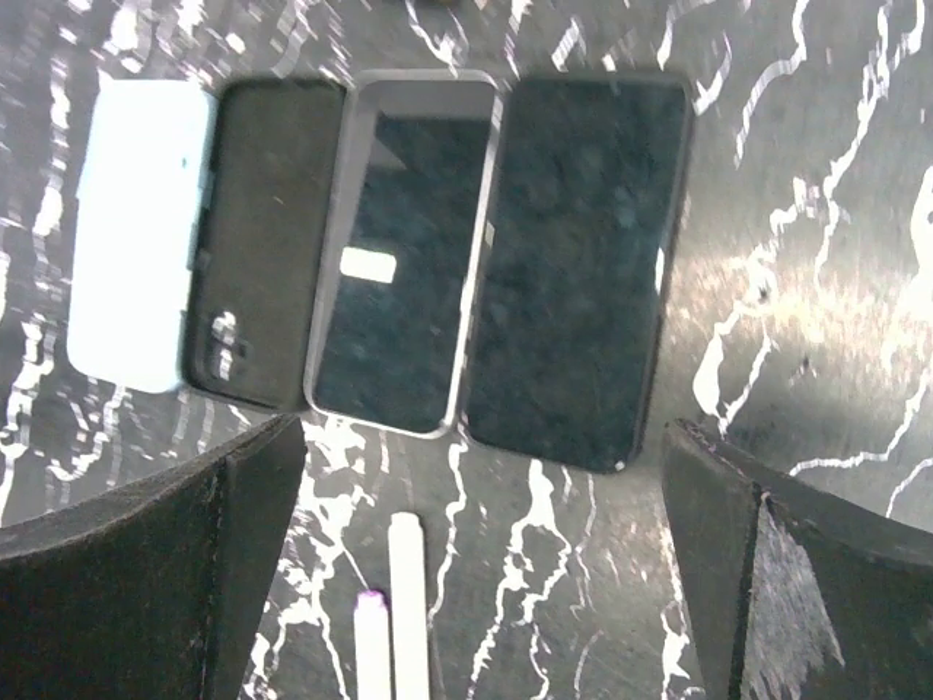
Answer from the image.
Query: distance left right from fingers to the black phone at 594,146 in cm?
Result: Right: 4.0 cm.
Query: Would a 5 cm advance of the TCP along its approach vector fall short of the black phone at 594,146? (yes/no)
Result: Yes.
